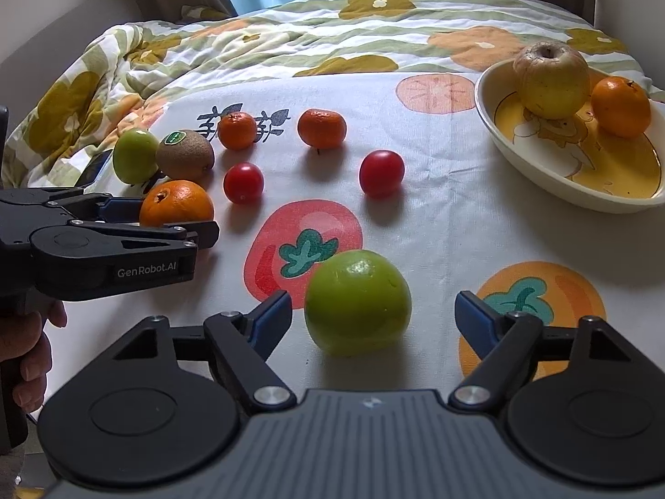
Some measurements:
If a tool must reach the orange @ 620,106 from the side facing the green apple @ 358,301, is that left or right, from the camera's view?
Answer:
Left
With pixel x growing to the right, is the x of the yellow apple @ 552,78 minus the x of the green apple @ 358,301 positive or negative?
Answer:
Positive
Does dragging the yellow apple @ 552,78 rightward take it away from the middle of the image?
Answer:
Yes
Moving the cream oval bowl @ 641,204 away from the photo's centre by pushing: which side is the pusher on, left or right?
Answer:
Left
